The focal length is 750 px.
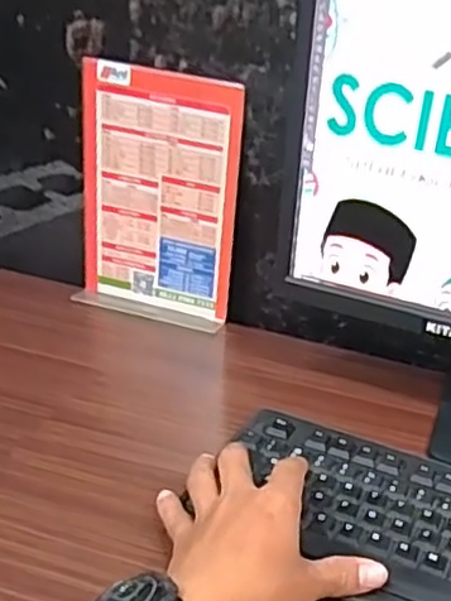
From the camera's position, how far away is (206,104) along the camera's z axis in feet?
2.307

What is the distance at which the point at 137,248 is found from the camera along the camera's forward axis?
0.766 meters

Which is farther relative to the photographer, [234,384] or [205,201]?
[205,201]

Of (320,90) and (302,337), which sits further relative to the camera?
(302,337)

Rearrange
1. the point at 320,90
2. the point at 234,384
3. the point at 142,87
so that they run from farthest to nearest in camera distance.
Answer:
the point at 142,87, the point at 234,384, the point at 320,90

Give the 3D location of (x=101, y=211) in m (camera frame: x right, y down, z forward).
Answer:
(-0.115, -0.079, 0.770)

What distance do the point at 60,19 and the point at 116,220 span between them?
17.0 centimetres

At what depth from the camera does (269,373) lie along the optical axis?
67.9 cm

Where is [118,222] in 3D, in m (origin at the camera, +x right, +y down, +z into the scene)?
(-0.099, -0.069, 0.767)

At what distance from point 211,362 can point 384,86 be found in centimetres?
28.7

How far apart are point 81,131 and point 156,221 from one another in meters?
0.104

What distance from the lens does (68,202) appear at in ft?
2.658

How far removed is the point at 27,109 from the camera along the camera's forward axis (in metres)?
0.792

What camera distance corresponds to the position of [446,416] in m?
0.609

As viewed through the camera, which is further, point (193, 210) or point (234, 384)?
point (193, 210)

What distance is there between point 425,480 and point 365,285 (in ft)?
0.549

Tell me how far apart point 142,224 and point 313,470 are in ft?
1.109

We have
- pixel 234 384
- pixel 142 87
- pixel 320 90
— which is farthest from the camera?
pixel 142 87

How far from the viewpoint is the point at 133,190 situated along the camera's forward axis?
2.465 ft

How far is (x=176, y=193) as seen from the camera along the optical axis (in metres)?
0.737

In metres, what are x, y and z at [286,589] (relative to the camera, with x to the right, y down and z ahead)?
(0.031, 0.150, 0.370)

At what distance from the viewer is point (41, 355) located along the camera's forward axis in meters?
0.729

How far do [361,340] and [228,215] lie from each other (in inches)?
6.91
